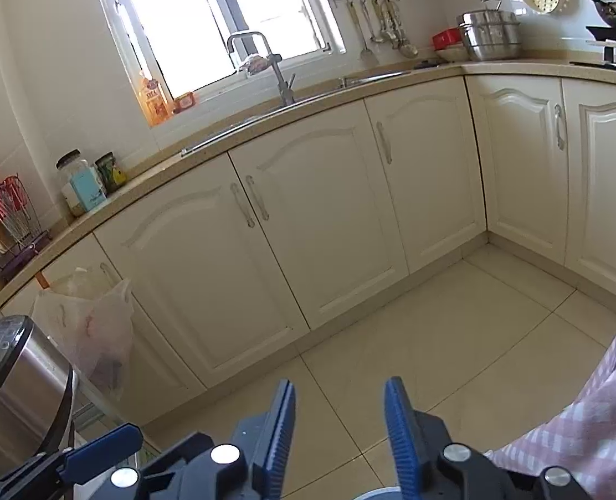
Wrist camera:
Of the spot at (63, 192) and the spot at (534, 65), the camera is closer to the spot at (534, 65).
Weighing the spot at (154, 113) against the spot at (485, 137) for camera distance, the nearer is the spot at (485, 137).
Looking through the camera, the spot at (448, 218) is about 1211 mm away.
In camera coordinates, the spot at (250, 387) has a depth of 1128 mm.
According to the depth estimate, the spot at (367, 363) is 1044 mm from the camera.
